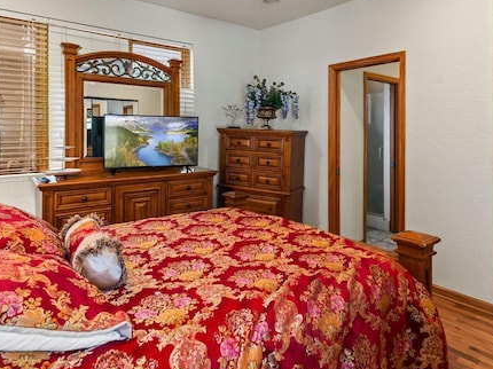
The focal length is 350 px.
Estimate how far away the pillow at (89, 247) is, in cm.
138.1
